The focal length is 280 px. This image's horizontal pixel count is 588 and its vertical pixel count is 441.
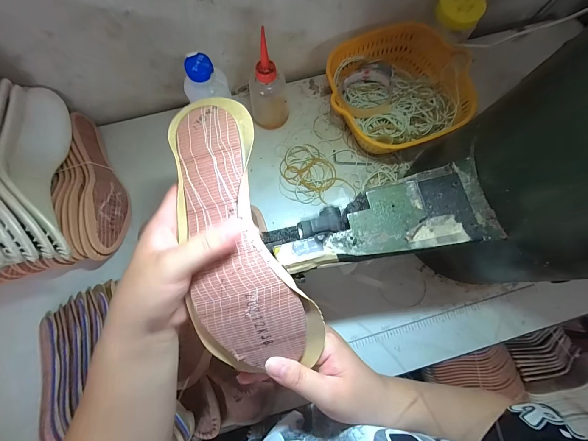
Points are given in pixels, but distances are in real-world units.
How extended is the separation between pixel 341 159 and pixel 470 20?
10.96 inches

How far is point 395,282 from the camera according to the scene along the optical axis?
1.457 feet

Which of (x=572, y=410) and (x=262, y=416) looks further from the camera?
(x=572, y=410)

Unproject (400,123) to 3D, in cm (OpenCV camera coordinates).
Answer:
(16.4, -14.9, 43.0)

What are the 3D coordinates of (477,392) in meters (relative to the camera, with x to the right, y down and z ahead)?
(0.205, 0.193, 0.313)

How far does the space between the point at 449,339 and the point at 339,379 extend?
0.892 feet

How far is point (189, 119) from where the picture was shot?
239 millimetres

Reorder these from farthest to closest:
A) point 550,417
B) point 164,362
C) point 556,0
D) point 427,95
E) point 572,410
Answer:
point 572,410 → point 556,0 → point 427,95 → point 550,417 → point 164,362

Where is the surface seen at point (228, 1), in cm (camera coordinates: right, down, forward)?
(-8.5, -28.4, 36.4)

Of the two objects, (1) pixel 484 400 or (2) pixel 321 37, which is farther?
(2) pixel 321 37

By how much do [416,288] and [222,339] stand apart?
1.077 ft

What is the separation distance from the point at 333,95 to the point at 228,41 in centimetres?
17.7

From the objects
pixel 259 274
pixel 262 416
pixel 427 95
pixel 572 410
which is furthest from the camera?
pixel 572 410

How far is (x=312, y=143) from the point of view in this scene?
49.2 cm

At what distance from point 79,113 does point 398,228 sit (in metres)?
0.51

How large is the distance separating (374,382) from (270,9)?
18.78 inches

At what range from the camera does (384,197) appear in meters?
0.28

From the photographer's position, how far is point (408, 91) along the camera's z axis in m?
0.45

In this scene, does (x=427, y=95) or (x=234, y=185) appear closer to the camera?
(x=234, y=185)

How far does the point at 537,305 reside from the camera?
43.6 cm

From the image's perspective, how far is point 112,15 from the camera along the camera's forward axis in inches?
13.40

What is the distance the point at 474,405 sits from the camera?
298 mm

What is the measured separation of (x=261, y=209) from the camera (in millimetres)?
469
